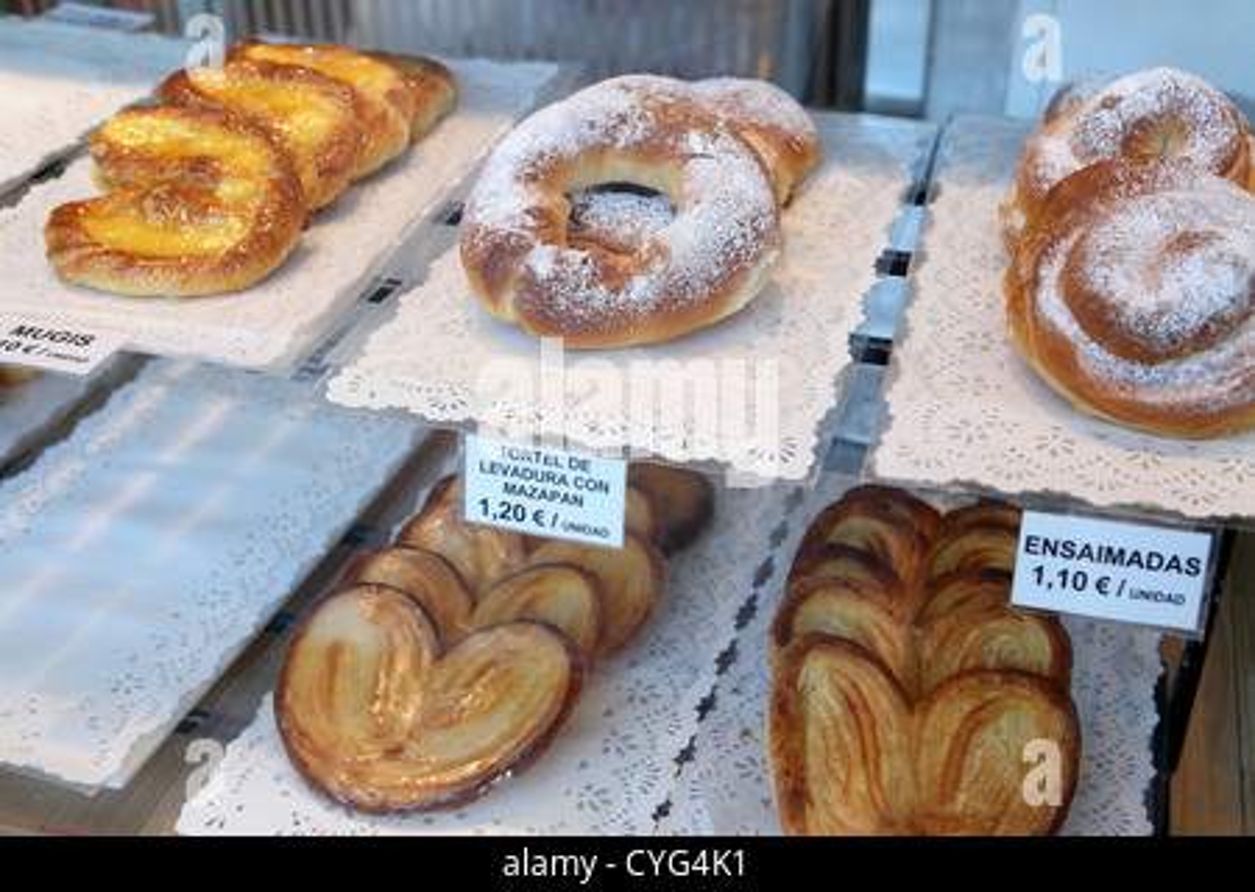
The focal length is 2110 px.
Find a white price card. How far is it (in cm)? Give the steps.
Pixel: (1114, 570)
Edge pixels: (1016, 556), (1206, 583)
Apparent span = √((1206 − 1016)² + (583 − 556)²) = 192 px
Real span ≈ 7.7 cm
Depth = focal length × real span ÷ apparent span = 2110 × 7.7 ÷ 192 = 84.6 cm
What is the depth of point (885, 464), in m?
0.840
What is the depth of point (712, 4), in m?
1.110
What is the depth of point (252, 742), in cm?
97.1
